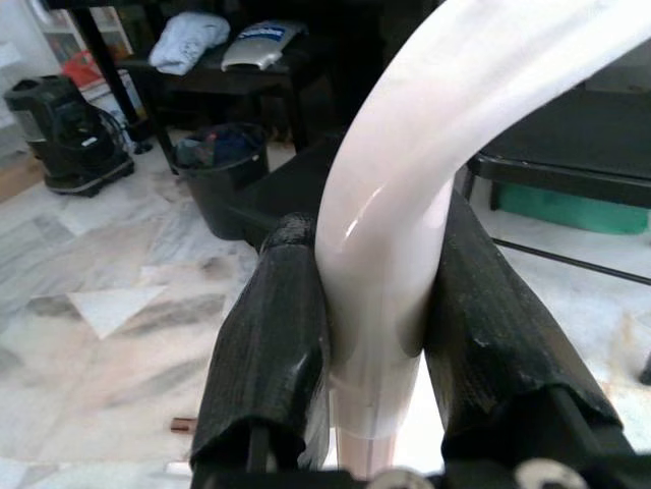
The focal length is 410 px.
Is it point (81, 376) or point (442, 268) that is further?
point (81, 376)

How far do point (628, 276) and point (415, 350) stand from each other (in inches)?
37.15

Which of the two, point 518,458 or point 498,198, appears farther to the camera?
point 498,198

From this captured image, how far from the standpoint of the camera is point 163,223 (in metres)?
1.364

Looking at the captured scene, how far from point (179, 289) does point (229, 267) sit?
0.144 meters

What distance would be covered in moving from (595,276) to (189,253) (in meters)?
1.079

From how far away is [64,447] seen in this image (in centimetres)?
82.5

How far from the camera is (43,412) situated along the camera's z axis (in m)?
0.887

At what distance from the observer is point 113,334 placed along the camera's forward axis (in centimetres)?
102.4

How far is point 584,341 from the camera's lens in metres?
0.862

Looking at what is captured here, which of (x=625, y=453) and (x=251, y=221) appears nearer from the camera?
(x=625, y=453)

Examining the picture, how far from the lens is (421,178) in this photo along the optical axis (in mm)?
76

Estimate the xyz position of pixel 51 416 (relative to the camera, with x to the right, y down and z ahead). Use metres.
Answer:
(-0.586, 0.385, 0.877)

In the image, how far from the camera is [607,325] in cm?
88.2

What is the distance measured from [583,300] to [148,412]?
0.986m

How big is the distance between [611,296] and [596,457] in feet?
3.458

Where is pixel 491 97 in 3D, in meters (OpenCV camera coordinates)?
(0.033, -0.027, 0.082)

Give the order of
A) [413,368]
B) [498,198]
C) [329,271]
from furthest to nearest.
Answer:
[498,198] → [413,368] → [329,271]

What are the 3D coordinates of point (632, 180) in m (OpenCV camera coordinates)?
(0.460, -0.082, 0.619)

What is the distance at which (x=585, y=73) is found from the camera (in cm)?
8.0

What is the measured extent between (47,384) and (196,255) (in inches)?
18.60

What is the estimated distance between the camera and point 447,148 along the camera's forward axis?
85 mm

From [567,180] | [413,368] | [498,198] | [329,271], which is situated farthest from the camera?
[498,198]
